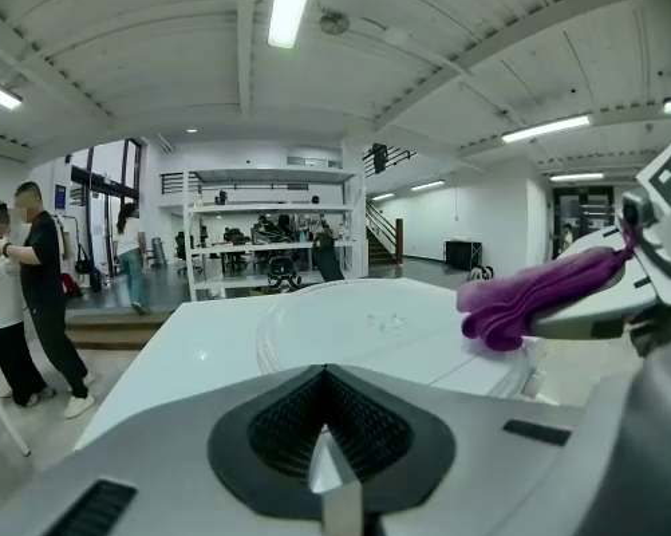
Camera-wise, pixel (x=209, y=113) or pixel (x=489, y=150), which is closer? Pixel (x=209, y=113).
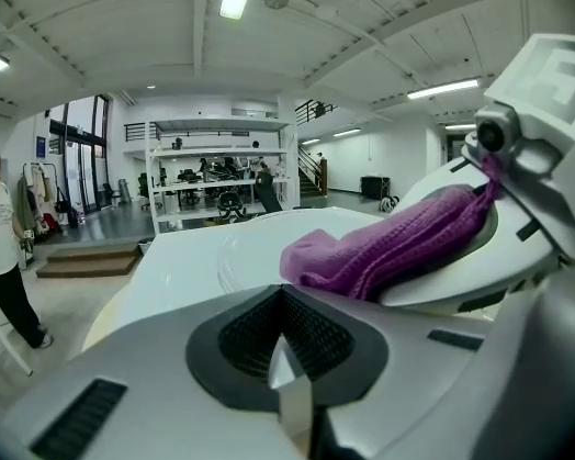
Camera-wise, pixel (x=247, y=63) or pixel (x=369, y=111), which is closer? Pixel (x=247, y=63).
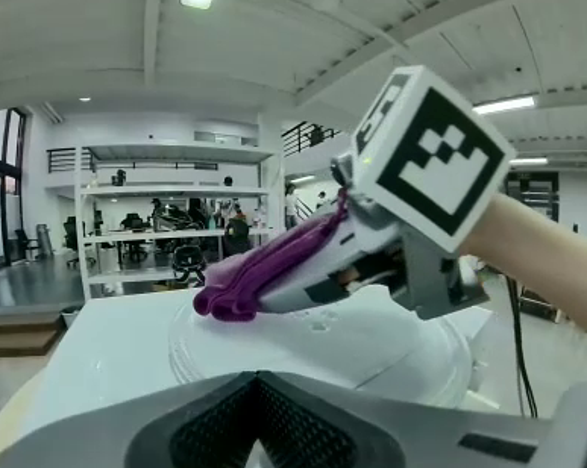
Camera-wise, pixel (x=348, y=206) or pixel (x=285, y=64), which is closer? Pixel (x=348, y=206).
